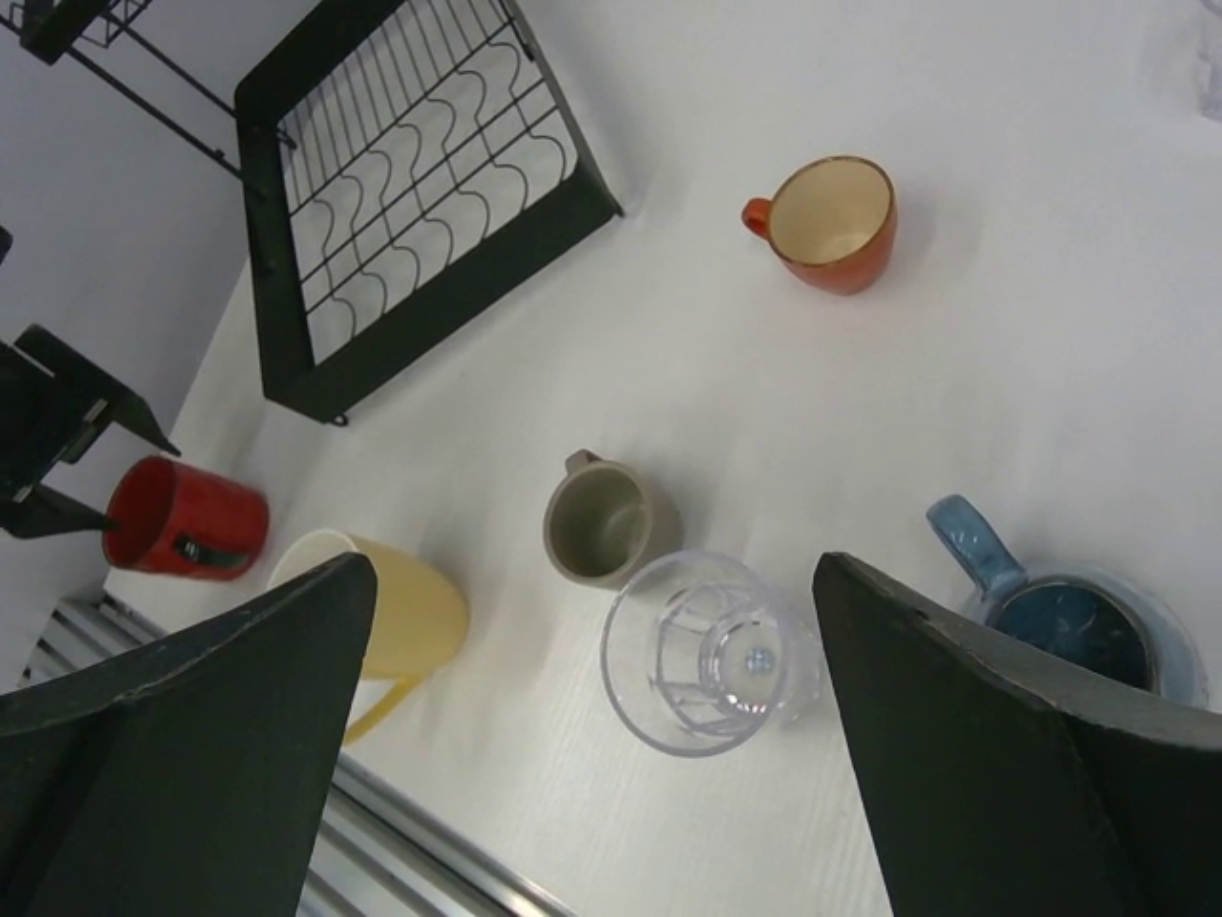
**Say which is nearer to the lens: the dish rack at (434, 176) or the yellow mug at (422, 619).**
The yellow mug.

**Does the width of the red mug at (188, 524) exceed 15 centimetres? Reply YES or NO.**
NO.

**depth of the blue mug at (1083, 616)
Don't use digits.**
Twenty-six centimetres.

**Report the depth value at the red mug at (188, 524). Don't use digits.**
Fifty-five centimetres.

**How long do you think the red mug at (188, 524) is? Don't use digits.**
Twelve centimetres.

